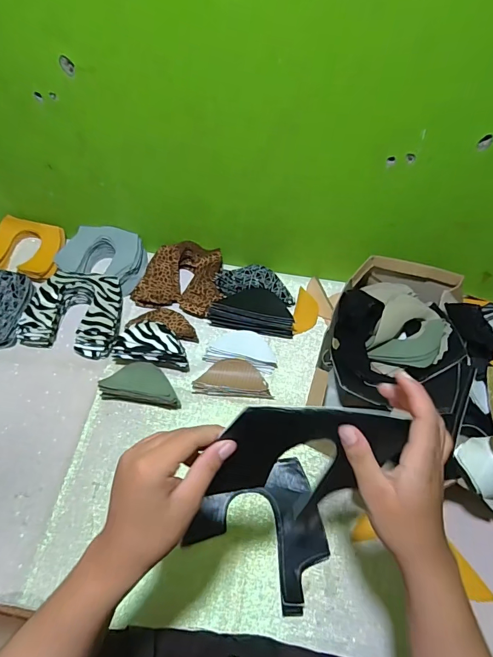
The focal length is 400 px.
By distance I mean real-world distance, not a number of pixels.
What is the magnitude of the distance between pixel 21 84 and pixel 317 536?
74.5 centimetres

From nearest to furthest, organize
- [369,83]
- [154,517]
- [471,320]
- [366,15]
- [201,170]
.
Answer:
[154,517]
[366,15]
[369,83]
[471,320]
[201,170]

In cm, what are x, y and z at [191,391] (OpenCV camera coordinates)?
(-8.8, 10.1, 63.9)

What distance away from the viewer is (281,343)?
70.3 cm

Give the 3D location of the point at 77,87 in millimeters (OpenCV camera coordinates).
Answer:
(-234, -335, 550)

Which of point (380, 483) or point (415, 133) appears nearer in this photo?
point (380, 483)

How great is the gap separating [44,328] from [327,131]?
1.748 ft

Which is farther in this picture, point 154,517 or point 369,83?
point 369,83

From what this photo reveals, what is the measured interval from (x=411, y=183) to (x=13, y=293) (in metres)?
0.676

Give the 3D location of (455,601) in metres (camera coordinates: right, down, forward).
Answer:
(0.156, 0.204, 0.296)

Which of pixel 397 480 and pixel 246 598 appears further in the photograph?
pixel 246 598

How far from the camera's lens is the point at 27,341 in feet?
2.142

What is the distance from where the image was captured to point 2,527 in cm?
53.6

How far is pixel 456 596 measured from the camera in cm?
29.7

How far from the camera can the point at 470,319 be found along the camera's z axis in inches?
22.03

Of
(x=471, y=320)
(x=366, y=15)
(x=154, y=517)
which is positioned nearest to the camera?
(x=154, y=517)

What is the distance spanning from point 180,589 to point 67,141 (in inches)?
26.31

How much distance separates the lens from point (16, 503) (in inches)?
21.68

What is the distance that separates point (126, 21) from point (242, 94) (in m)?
0.158

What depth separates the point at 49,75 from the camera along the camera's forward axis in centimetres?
53.8

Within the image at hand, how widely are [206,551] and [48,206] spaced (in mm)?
671

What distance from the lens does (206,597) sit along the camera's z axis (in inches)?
19.66

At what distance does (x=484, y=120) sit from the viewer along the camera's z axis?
0.493 meters
